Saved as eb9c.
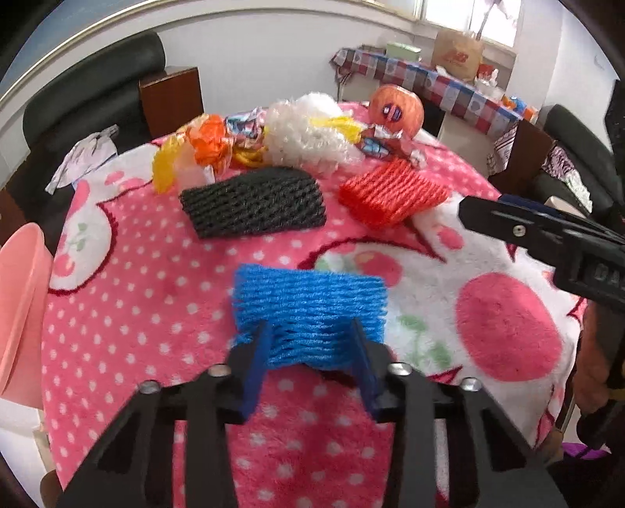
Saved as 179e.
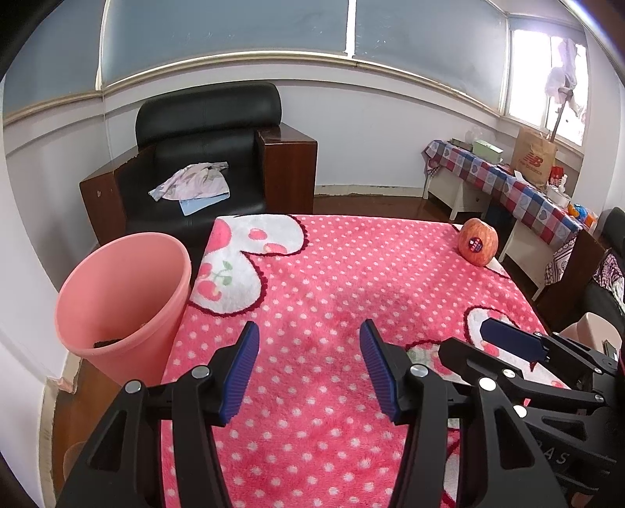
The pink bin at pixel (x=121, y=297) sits 31 centimeters from the camera.
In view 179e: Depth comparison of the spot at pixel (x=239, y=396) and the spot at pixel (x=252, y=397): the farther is the spot at pixel (x=252, y=397).
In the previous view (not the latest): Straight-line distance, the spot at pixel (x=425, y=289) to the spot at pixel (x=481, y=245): 9 centimeters.
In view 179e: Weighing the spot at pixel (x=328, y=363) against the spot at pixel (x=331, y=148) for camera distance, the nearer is the spot at pixel (x=328, y=363).
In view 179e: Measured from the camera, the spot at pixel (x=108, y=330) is 28 centimeters away.
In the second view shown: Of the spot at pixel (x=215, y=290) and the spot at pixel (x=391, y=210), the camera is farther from the spot at pixel (x=391, y=210).
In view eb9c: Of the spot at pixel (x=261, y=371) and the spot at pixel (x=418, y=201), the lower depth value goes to the spot at pixel (x=261, y=371).
